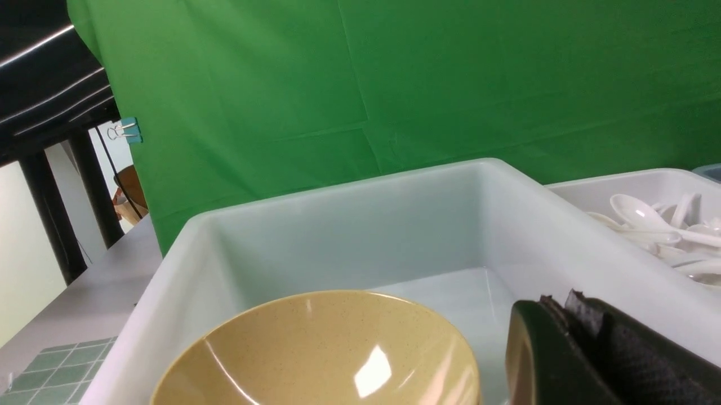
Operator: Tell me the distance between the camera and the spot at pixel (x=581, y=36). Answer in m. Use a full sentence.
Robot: The image puts the spot at pixel (x=581, y=36) at a depth of 0.643m.
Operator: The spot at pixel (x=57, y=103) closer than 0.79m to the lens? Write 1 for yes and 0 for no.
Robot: 0
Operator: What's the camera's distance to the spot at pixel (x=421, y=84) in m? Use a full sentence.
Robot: The camera sees the spot at pixel (x=421, y=84) at a depth of 0.654m.
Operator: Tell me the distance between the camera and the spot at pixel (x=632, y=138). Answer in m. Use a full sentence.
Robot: Seen from the camera, the spot at pixel (x=632, y=138) lies at a depth of 0.693m.
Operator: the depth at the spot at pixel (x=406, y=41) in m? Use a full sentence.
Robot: From the lens, the spot at pixel (x=406, y=41) is about 0.635m away.
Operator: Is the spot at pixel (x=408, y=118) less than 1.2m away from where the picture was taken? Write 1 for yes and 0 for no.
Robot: 1
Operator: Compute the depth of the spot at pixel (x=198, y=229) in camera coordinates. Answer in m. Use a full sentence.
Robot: The estimated depth of the spot at pixel (x=198, y=229) from the camera is 0.629m.
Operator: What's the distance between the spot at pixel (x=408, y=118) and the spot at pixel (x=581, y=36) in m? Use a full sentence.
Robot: Taking depth into account, the spot at pixel (x=408, y=118) and the spot at pixel (x=581, y=36) are 0.237m apart.
